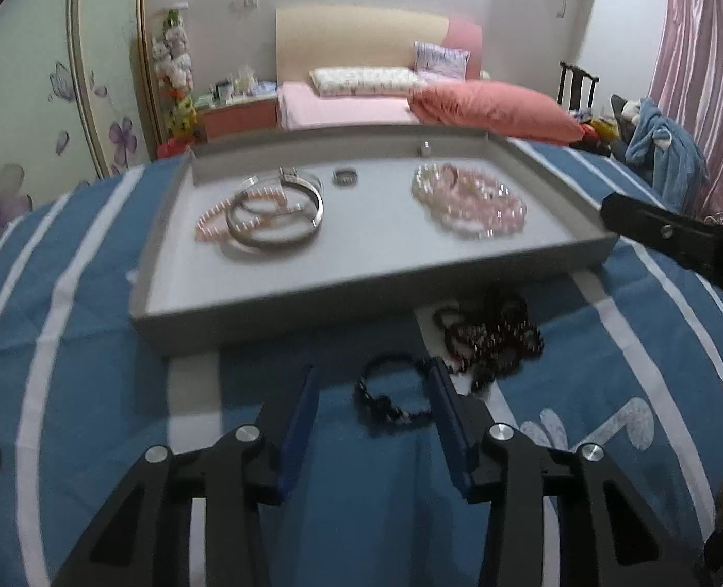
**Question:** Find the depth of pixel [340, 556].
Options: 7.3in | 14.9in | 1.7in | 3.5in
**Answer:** 3.5in

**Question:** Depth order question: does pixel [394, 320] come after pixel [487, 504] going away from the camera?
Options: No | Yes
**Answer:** Yes

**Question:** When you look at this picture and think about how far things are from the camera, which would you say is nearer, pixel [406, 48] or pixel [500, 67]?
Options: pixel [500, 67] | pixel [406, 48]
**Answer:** pixel [406, 48]

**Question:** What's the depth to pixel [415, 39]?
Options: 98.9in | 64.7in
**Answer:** 64.7in

